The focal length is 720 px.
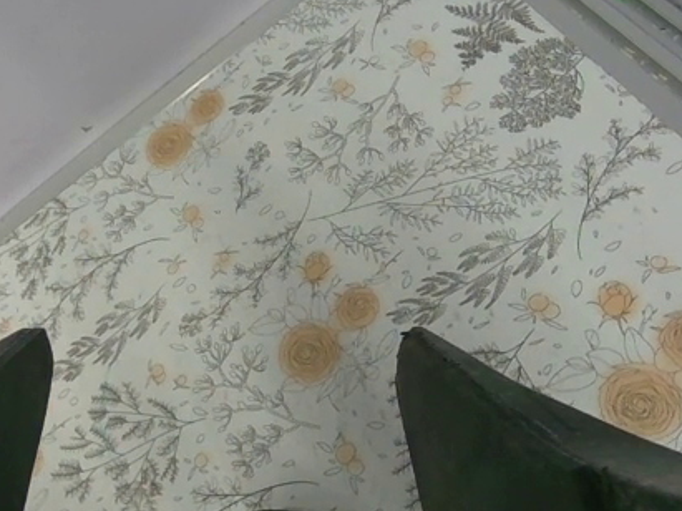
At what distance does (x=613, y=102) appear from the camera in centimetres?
45.3

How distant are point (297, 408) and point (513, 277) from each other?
0.149 m

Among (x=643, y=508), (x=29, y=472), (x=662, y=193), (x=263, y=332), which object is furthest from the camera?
(x=263, y=332)

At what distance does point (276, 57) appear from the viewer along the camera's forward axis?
1.761 ft

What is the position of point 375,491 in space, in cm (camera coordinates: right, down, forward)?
(1.8, 13.3, 41.2)

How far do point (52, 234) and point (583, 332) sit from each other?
38.5 cm

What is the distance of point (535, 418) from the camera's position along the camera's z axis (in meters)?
0.099

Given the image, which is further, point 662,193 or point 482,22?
point 482,22

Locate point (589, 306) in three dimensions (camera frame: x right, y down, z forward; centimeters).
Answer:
(13.3, 2.8, 41.7)

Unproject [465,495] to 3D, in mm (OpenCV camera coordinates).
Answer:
(18, 36, 111)

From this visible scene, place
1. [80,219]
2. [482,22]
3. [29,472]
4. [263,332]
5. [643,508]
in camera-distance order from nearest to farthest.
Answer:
[643,508]
[29,472]
[263,332]
[482,22]
[80,219]

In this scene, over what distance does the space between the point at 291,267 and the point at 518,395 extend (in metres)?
0.371

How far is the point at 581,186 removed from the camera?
441mm

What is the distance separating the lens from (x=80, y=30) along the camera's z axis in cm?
49.1

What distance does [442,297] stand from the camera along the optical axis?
0.440 m

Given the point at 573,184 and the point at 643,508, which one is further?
the point at 573,184

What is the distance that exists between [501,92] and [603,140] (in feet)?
0.225

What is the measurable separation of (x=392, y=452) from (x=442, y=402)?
309 millimetres

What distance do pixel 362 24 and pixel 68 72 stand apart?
0.219 m

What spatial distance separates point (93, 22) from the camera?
49.3 cm

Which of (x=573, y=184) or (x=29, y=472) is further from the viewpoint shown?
(x=573, y=184)

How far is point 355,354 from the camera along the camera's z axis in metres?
0.443

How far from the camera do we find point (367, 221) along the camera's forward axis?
1.545 ft
